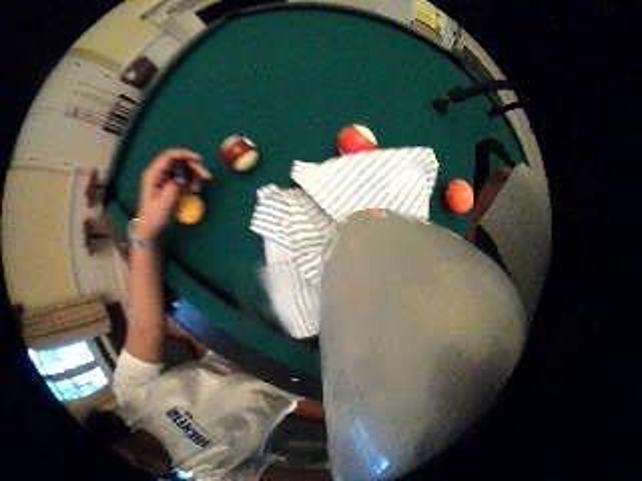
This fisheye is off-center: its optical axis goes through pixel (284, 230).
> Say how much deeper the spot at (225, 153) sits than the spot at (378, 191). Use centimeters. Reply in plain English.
With the spot at (378, 191) set to zero depth, the spot at (225, 153) sits at 5.8 centimetres.
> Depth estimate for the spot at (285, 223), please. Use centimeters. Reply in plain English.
The camera's distance to the spot at (285, 223) comes out to 21.7 centimetres.
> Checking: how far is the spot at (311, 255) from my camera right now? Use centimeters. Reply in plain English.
The spot at (311, 255) has a depth from the camera of 20.5 centimetres.
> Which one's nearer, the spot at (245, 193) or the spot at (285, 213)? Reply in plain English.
In the comparison between the spot at (245, 193) and the spot at (285, 213), the closer to the camera is the spot at (285, 213).
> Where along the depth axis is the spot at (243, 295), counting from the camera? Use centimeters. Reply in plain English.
The picture puts the spot at (243, 295) at a depth of 25.9 centimetres.
